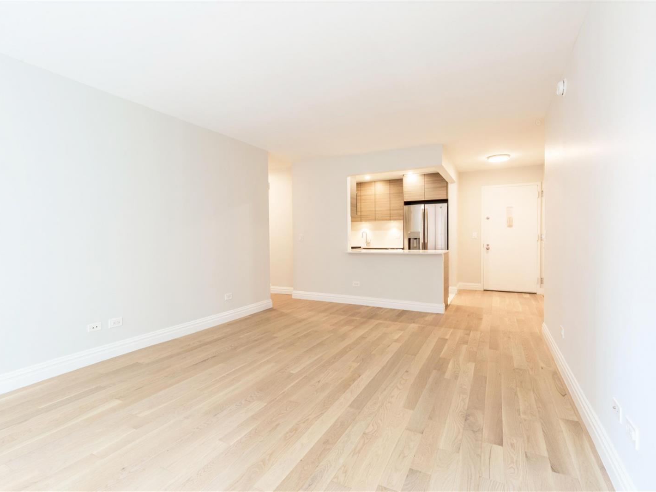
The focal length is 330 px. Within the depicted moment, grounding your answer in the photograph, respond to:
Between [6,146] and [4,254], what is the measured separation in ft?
2.75

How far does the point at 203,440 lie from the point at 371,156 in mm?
4837

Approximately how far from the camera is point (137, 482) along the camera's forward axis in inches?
60.9

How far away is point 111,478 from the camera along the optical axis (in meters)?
1.57

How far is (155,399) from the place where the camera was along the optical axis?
238 centimetres

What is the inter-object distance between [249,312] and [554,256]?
12.8 feet

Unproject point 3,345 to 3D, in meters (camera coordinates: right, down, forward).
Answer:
(-2.50, 0.76, 2.47)

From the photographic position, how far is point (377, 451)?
1.82m

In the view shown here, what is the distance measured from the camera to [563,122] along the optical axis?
117 inches

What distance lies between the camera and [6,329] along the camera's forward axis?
2485 millimetres

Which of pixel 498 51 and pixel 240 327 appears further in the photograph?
pixel 240 327

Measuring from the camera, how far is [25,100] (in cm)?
261

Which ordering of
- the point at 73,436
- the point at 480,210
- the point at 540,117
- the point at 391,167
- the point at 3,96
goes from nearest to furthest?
the point at 73,436 < the point at 3,96 < the point at 540,117 < the point at 391,167 < the point at 480,210

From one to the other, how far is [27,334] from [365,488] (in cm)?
284

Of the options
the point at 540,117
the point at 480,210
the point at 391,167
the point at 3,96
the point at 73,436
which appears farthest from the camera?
the point at 480,210

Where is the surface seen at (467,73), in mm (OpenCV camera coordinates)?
(1213, -1507, 2962)

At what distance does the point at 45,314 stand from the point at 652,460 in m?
3.85

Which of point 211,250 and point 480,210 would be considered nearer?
point 211,250

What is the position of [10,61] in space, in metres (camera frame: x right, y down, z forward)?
(-2.51, -1.46, 2.54)

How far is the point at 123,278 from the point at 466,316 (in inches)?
179

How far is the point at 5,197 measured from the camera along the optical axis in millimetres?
2492

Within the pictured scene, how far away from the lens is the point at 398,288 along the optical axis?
18.4ft

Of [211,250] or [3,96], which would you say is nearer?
[3,96]
